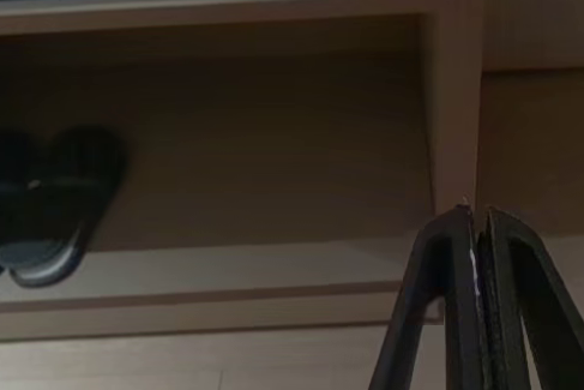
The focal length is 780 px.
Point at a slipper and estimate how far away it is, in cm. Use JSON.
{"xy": [77, 178], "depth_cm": 99.2}
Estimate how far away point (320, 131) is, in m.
1.098
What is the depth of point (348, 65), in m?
1.206
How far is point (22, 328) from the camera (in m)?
0.929
